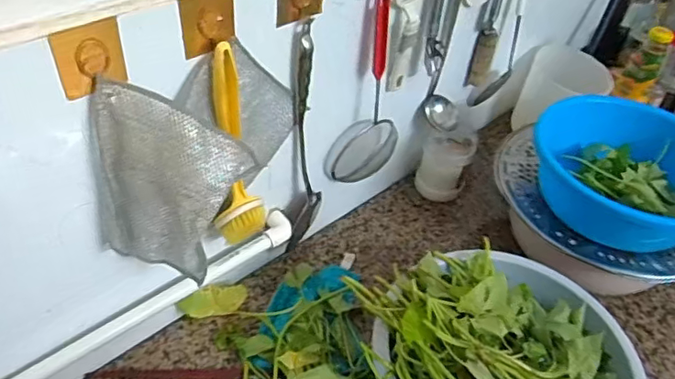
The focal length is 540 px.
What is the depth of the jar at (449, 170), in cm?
95.1
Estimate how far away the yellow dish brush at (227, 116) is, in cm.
60.3
